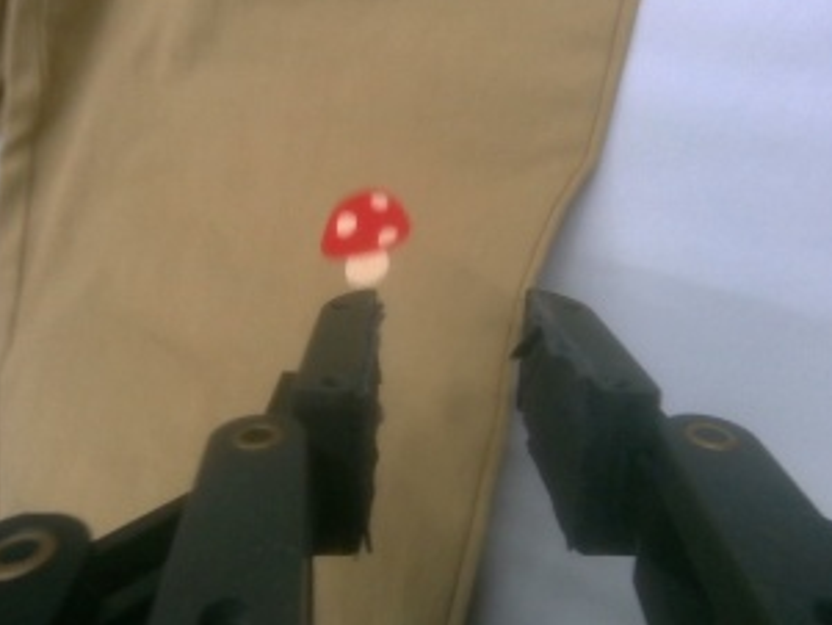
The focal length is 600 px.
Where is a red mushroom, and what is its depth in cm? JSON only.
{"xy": [366, 228], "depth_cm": 16.0}
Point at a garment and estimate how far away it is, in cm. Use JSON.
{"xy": [200, 95], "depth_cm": 19.1}
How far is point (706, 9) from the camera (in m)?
0.154
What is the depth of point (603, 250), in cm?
14.3
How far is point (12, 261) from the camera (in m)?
0.192
